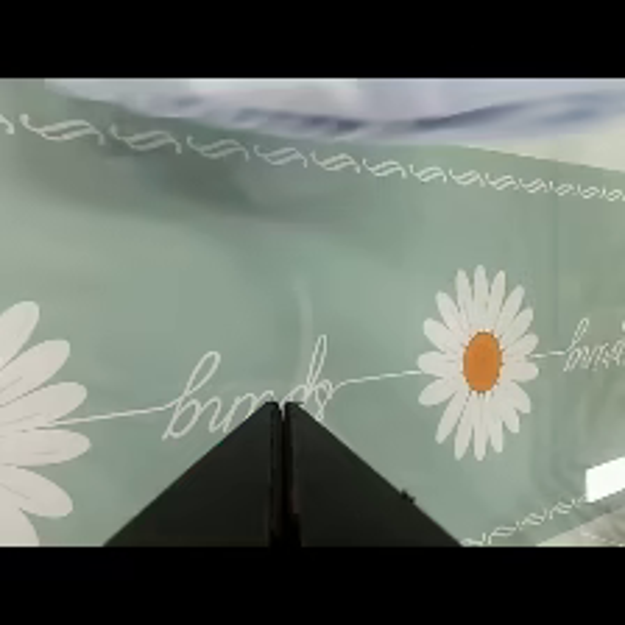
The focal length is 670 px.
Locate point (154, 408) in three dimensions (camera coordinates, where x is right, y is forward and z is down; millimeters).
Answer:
(-58, 287, 37)

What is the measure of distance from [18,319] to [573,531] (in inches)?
16.66

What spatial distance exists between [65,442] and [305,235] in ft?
0.491

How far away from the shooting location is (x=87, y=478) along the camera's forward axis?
0.269 m

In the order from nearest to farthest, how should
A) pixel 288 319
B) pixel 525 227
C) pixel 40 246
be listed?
pixel 40 246
pixel 288 319
pixel 525 227

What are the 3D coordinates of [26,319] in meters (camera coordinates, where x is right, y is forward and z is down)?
(-0.100, 0.253, -0.001)

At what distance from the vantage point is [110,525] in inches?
10.87

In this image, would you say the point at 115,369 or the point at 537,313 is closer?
the point at 115,369

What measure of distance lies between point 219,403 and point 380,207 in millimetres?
142

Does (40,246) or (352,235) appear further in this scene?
(352,235)

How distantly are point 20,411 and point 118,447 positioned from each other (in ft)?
0.141

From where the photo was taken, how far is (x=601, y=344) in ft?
1.672

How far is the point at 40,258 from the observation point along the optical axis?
0.839 ft

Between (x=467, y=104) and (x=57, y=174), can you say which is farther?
(x=467, y=104)

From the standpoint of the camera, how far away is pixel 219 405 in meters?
0.306

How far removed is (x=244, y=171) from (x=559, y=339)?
27.9 cm

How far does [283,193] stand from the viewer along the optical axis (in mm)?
326

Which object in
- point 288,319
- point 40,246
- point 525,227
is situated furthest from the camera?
point 525,227

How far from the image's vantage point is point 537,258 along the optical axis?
456mm

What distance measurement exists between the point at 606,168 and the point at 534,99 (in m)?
0.102

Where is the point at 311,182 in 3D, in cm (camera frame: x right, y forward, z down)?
(1.0, 33.6, -7.0)

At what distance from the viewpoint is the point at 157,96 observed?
284mm

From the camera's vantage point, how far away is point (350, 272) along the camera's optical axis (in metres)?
0.353
